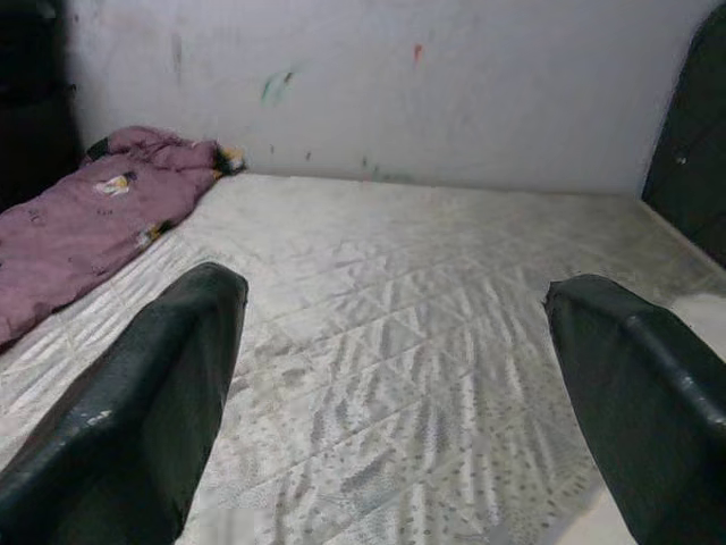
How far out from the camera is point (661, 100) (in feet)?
3.95

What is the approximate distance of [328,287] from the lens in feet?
2.88

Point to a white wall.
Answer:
[454,81]

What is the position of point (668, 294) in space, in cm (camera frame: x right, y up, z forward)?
(58.8, -4.9, 88.3)

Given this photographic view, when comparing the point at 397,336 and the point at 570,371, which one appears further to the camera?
the point at 397,336

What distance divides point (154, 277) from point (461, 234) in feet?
2.22

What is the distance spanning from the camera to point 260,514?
1.597ft

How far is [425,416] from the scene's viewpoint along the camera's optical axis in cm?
61.2

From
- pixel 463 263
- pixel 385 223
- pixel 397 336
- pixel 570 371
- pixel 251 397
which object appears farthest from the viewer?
pixel 385 223

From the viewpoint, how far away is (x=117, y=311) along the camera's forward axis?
31.80 inches

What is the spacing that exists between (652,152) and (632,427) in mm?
1452

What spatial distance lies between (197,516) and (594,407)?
0.51 metres

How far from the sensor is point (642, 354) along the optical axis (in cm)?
7.0

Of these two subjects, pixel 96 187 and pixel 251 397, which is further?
pixel 96 187

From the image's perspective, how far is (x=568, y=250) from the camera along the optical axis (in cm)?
103.7

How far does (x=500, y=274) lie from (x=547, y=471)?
46.3cm

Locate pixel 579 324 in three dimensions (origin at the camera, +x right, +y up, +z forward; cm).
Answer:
(4.2, -1.1, 8.9)

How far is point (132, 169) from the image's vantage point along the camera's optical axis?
51.79 inches
